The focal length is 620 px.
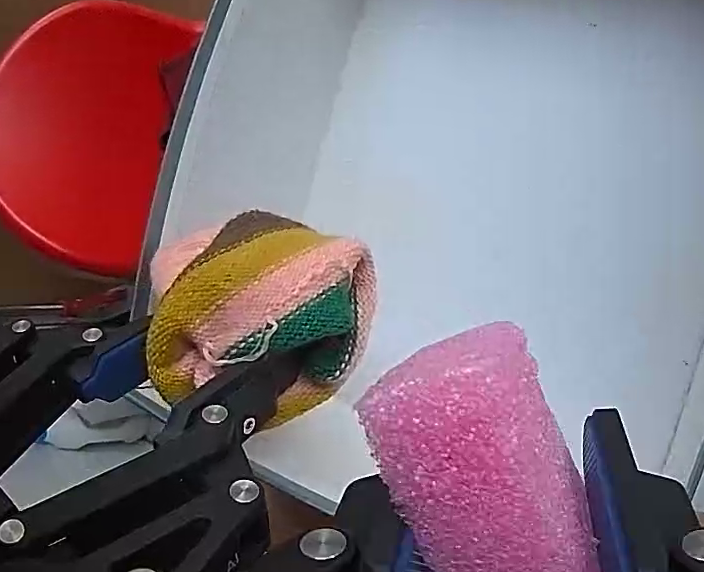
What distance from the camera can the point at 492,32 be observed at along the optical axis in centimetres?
26.3

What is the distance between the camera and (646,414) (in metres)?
0.229

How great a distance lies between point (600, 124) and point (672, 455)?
0.471 feet

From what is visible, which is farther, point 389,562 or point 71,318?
point 71,318

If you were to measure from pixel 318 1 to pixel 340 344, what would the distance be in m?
0.167

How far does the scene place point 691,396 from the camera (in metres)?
0.211

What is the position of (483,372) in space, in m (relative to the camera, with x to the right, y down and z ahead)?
(0.018, 0.012, 0.082)

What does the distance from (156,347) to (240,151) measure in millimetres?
107

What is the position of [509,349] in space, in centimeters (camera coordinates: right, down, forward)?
(2.3, 0.9, 8.7)

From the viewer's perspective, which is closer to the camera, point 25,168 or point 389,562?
point 389,562

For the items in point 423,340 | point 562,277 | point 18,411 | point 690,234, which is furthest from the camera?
point 423,340

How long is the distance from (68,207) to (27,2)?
33.7 centimetres

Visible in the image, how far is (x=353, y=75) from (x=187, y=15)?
727 mm

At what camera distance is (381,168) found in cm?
28.9

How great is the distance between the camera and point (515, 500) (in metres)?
0.080

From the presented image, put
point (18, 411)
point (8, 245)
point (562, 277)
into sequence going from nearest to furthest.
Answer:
point (18, 411), point (562, 277), point (8, 245)

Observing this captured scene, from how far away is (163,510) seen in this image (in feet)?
0.439

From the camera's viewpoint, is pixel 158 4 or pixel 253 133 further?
pixel 158 4

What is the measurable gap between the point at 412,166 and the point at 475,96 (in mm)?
43

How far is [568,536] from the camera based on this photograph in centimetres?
8.0

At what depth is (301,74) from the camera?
0.274 metres

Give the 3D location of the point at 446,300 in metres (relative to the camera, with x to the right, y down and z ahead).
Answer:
(0.042, 0.006, 0.271)

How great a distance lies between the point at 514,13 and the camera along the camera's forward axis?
25.8cm
